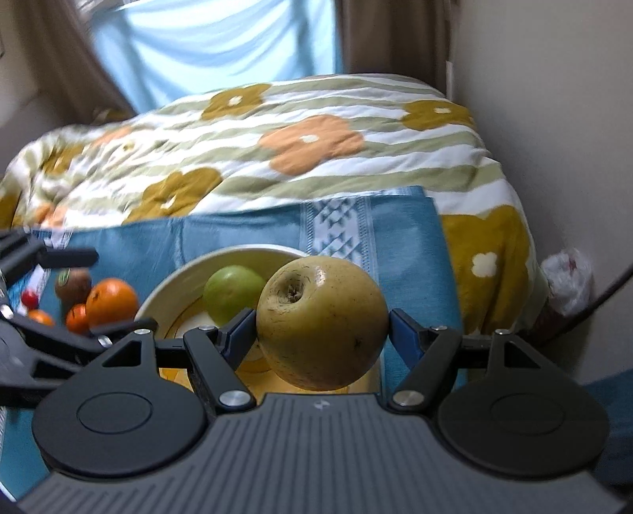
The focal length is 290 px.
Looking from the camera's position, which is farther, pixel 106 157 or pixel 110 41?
pixel 110 41

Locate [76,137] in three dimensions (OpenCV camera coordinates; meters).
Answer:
(-1.262, -0.558, 1.061)

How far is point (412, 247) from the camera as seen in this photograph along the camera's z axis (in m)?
0.268

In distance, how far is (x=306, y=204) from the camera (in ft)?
1.067

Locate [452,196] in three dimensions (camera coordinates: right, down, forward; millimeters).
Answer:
(279, -102, 574)

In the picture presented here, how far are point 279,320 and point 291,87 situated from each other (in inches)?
43.43

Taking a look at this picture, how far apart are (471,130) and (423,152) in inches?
7.22

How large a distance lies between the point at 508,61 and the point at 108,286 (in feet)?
3.578

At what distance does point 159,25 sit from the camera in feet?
3.442

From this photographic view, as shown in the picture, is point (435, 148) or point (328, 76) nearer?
point (435, 148)

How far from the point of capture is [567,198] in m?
0.545

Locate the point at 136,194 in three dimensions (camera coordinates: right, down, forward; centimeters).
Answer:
(-54.6, -14.8, 74.6)

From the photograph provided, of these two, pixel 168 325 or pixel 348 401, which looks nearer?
pixel 348 401

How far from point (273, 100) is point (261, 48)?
55.6 centimetres

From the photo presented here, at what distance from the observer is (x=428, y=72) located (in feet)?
3.766

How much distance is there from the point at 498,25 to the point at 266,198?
0.924 m

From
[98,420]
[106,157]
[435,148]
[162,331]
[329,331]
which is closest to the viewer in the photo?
[98,420]

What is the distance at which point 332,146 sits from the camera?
2.460 ft

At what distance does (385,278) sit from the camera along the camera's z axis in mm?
253

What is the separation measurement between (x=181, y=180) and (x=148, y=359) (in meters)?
0.768

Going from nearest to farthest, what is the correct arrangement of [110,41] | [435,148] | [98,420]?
[98,420]
[435,148]
[110,41]

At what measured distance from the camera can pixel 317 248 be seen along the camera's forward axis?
29.1 cm

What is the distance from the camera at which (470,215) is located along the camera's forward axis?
0.526m
